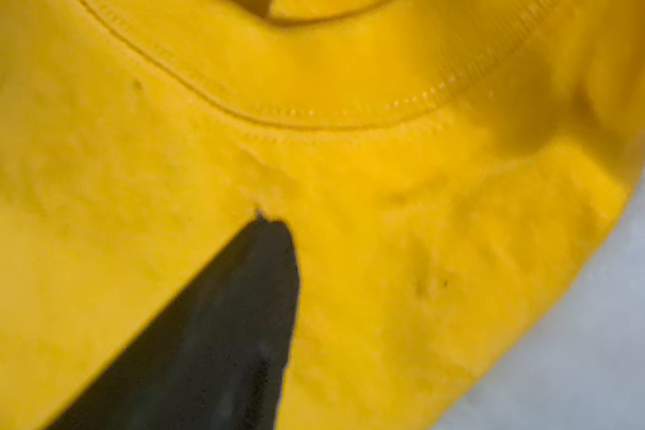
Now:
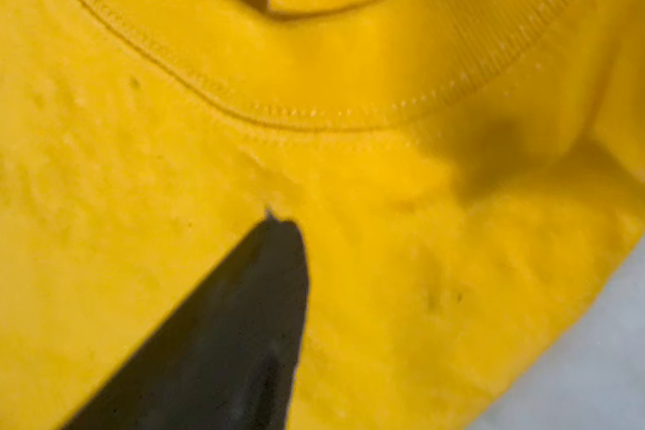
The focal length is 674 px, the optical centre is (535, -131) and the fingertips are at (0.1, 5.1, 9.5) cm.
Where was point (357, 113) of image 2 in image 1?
[353, 113]
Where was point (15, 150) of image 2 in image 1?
[17, 149]
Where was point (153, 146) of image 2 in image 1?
[154, 144]
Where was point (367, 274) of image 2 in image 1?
[359, 263]
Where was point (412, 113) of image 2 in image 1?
[404, 113]
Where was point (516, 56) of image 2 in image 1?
[501, 60]
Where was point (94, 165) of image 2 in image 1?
[96, 163]
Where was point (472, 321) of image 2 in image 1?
[457, 306]
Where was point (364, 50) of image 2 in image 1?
[360, 55]
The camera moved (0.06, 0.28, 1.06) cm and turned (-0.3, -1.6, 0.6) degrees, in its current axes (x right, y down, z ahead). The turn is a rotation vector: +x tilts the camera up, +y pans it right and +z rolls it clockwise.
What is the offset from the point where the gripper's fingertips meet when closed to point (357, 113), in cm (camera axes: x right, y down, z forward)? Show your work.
Match in image 1: (353, 113)
Lens distortion: small
Without the rotation = (353, 113) rotated by (0.3, 1.6, -0.6) degrees = (376, 109)
Disparity in x = 376 - 357 = 19 px
Pixels from centre = 376 - 535 = -159 px
Depth = (focal length * move right - pixels from centre * move ahead) / disparity = (674 * 0.06 - (-159) * 1.06) / 19 = (40.44 - (-168.54)) / 19 = 208.98 / 19 = 11.0 cm
Right of the camera ~ -2.9 cm
Down from the camera ~ 3.7 cm
Offset = (right, down, depth) - fingertips = (-2.9, 3.7, 11.0) - (0.1, 5.1, 9.5) = (-3.0, -1.4, 1.5) cm
Between the fingers? no
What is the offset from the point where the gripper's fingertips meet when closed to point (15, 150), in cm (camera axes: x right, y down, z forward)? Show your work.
Match in image 1: (17, 149)
Lens distortion: small
Without the rotation = (17, 149) rotated by (0.3, 1.6, -0.6) degrees = (50, 144)
Disparity in x = 50 - 15 = 35 px
Pixels from centre = 50 - 535 = -485 px
Depth = (focal length * move right - pixels from centre * move ahead) / disparity = (674 * 0.06 - (-485) * 1.06) / 35 = (40.44 - (-514.1)) / 35 = 554.54 / 35 = 15.8 cm
Right of the camera ~ -12.2 cm
Down from the camera ~ 6.2 cm
Offset = (right, down, depth) - fingertips = (-12.2, 6.2, 15.8) - (0.1, 5.1, 9.5) = (-12.3, 1.1, 6.3) cm
Between the fingers? no
